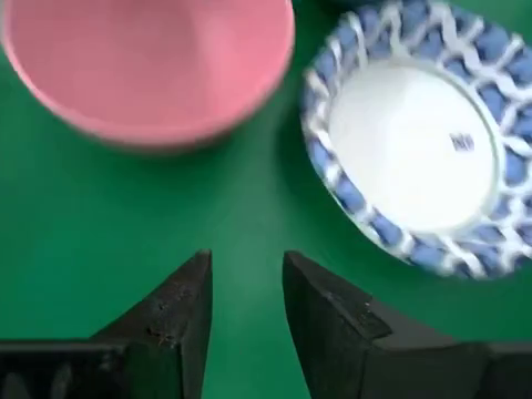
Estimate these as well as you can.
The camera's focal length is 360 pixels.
1. What distance is the pink bowl at (152,71) from the robot's fingertips?
A: 7.1 inches
B: 11.8 inches
A
2. How far forward until the jaws are level with the top white-blue bowl at (436,101)?
A: 4.1 inches
B: 7.2 inches
C: 12.6 inches
D: 2.3 inches
B
3. Compared with the jaws, is the top white-blue bowl at (436,101) on the left or the right?
A: right
B: left
A
